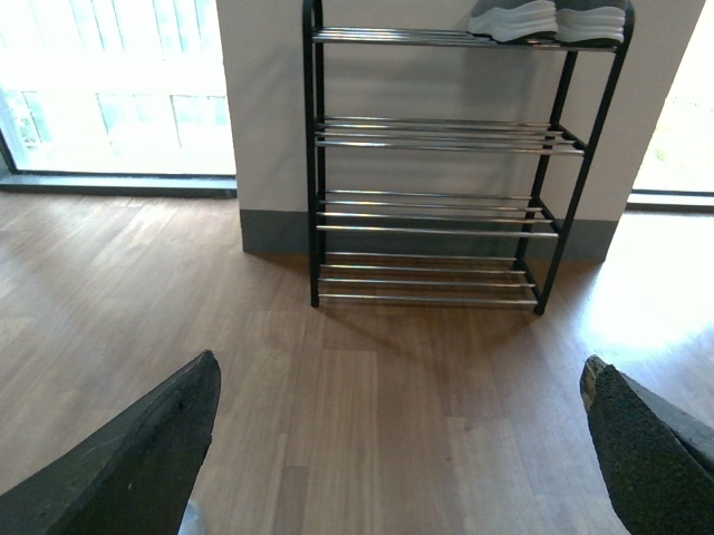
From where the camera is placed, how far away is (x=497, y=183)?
1.07 metres

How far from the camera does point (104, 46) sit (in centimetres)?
142.8

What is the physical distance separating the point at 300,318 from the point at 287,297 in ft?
0.28

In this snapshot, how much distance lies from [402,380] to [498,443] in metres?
0.18

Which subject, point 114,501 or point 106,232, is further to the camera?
point 106,232

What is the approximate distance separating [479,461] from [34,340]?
847mm

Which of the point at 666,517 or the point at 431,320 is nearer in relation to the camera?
the point at 666,517

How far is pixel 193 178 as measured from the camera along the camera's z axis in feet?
5.14

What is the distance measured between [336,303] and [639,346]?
0.60 m

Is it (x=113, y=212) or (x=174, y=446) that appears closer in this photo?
(x=174, y=446)

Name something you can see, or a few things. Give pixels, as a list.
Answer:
- whole shoe rack (435,167)

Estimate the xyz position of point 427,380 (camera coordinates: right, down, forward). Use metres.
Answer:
(0.123, 0.187, 0.774)

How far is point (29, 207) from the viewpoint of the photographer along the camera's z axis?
1.41 metres

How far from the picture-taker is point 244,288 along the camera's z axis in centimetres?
101.4

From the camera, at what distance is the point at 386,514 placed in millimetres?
580

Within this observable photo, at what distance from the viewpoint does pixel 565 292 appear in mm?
997

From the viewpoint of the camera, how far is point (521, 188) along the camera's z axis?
1.07m

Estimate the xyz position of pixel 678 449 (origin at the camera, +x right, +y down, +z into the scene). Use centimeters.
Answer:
(5.2, 2.8, 7.1)
